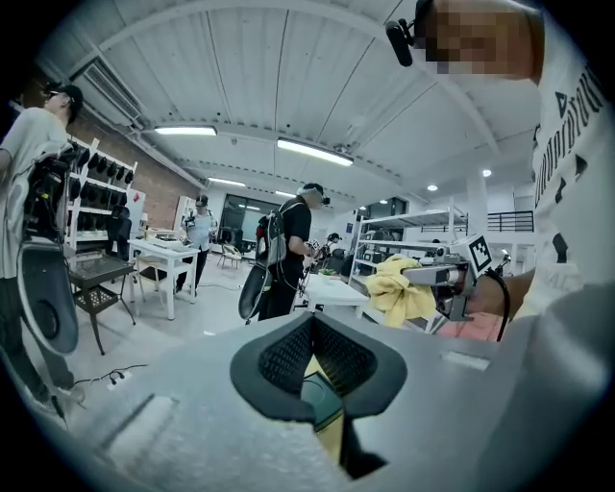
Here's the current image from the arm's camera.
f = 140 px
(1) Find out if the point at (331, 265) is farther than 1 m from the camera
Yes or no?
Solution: Yes
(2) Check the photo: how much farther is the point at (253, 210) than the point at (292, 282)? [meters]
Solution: Around 3.93 m
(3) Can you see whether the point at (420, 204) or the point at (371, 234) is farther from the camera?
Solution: The point at (420, 204)
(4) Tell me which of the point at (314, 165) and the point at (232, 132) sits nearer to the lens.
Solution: The point at (232, 132)
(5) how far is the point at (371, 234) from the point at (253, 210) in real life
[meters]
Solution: Around 4.15 m
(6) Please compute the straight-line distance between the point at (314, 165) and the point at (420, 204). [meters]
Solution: Around 7.57 m
